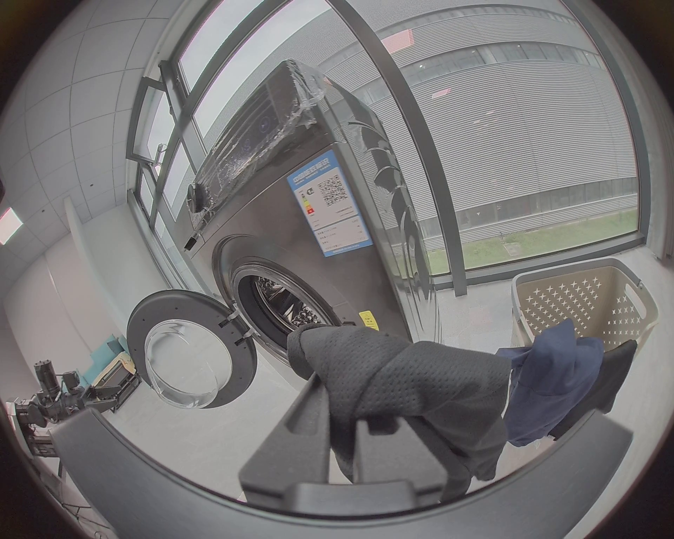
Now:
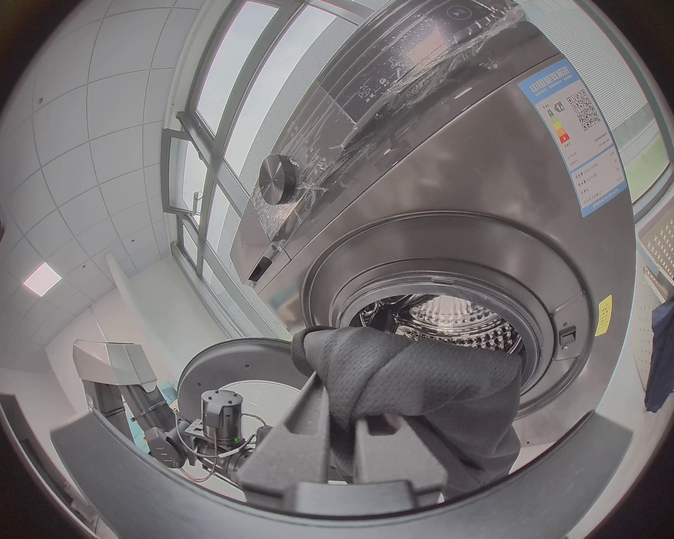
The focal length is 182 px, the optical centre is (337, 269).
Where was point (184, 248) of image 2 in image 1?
[140, 197]
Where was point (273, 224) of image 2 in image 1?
[194, 221]
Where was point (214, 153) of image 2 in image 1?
[184, 110]
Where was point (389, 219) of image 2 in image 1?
[241, 235]
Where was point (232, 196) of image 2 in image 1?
[193, 157]
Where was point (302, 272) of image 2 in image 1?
[211, 251]
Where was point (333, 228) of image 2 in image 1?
[221, 232]
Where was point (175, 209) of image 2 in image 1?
[137, 156]
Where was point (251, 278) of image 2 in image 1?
[186, 247]
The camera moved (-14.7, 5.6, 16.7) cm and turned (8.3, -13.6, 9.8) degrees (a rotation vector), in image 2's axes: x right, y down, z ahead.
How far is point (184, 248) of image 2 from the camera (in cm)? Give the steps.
Match in image 1: (140, 197)
Lens distortion: too large to triangulate
Estimated depth ≈ 327.3 cm
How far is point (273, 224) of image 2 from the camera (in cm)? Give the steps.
Match in image 1: (194, 221)
Lens distortion: too large to triangulate
Estimated depth ≈ 23.7 cm
